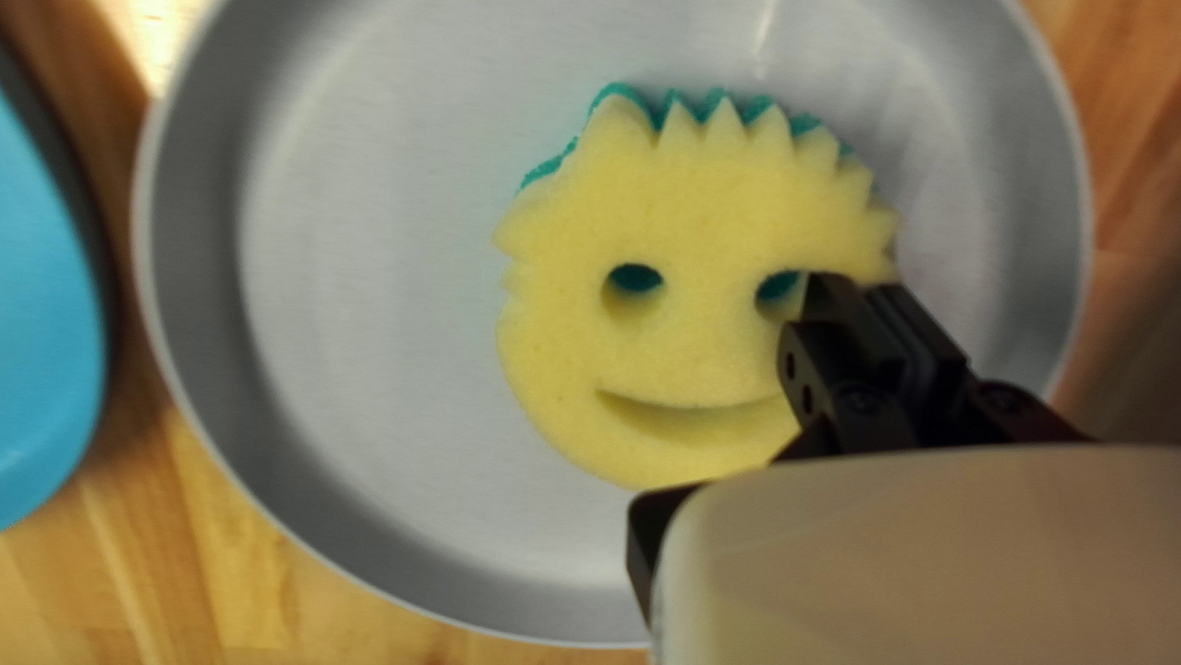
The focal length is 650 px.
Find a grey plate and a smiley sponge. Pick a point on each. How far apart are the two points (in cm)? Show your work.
Grey plate: at (358, 119), depth ≈ 16.6 cm
Smiley sponge: at (670, 227), depth ≈ 14.1 cm
Difference in the image plane ≈ 8.2 cm
Depth difference = 16.6 - 14.1 = 2.5 cm
Total distance = sqrt(difference in the image plane^2 + depth difference^2) = sqrt(8.2^2 + 2.5^2) = 8.6 cm
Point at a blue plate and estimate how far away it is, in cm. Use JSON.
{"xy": [55, 326], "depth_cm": 19.5}
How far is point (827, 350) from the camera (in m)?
0.133
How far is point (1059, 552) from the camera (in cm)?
6.7
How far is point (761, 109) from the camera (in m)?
0.144
